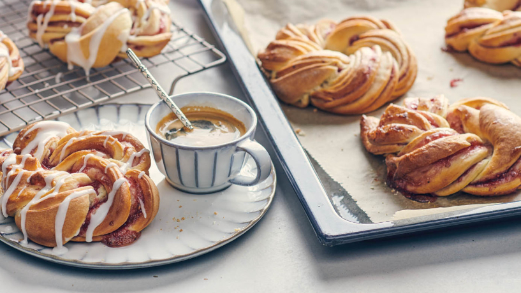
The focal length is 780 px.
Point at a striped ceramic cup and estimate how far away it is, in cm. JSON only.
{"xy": [212, 157], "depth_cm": 50.6}
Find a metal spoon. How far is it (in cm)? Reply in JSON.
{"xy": [159, 90], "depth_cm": 54.1}
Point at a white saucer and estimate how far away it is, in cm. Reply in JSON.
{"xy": [170, 222], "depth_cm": 51.0}
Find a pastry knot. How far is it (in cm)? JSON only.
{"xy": [456, 147], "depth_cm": 54.8}
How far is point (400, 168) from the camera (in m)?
0.560
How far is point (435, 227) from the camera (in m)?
0.506
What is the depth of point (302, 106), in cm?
67.1
